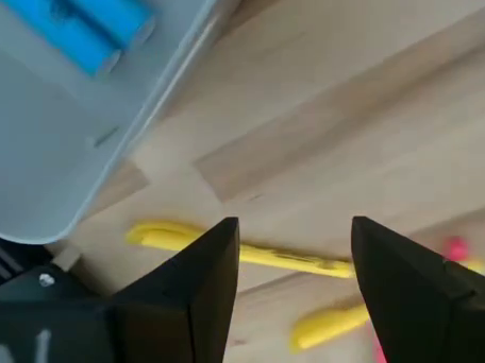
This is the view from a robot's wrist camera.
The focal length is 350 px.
- If this image were shown on a transparent display and viewed from its front, is the blue marker located at (43, 7) to the right or left of the yellow marker located at (321, 326)?
- left
- Facing the lens head-on, would the yellow marker located at (321, 326) be off to your right or left?
- left
- Dragging both straight at the camera, does the yellow marker located at (321, 326) reach it after the blue marker located at (43, 7)?
- yes
- Would an on-camera flash light the yellow marker located at (321, 326) less strongly than the blue marker located at (43, 7)?
- yes
